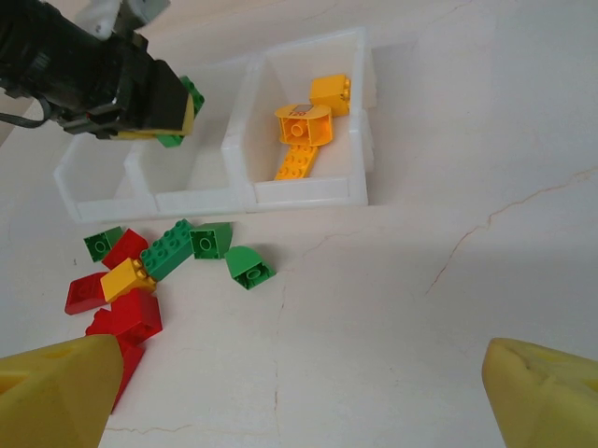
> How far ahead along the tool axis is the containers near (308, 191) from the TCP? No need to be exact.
about 24 cm
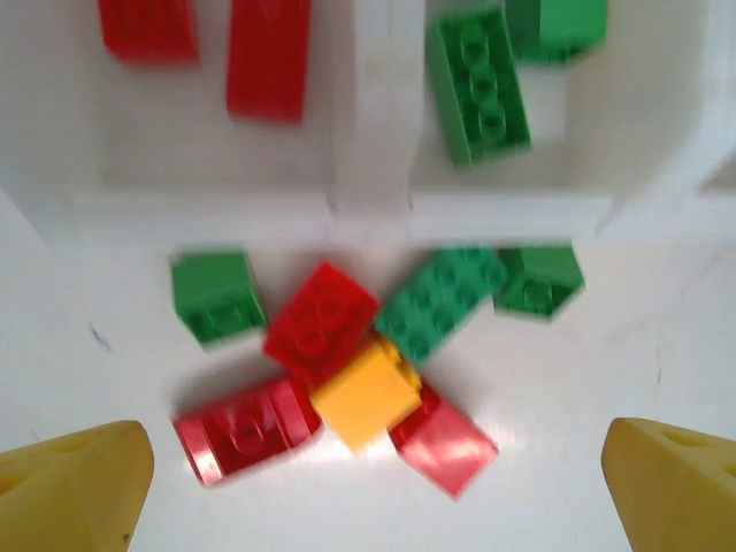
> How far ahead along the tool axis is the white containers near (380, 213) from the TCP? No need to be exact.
about 10 cm
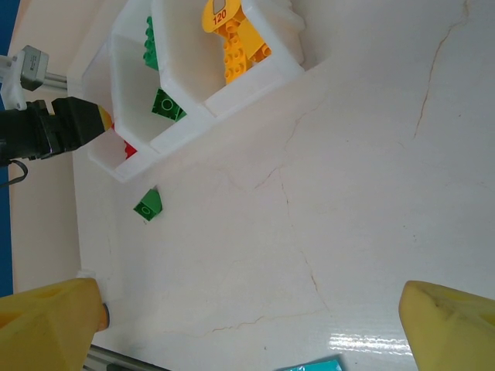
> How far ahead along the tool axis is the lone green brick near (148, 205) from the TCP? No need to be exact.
about 31 cm
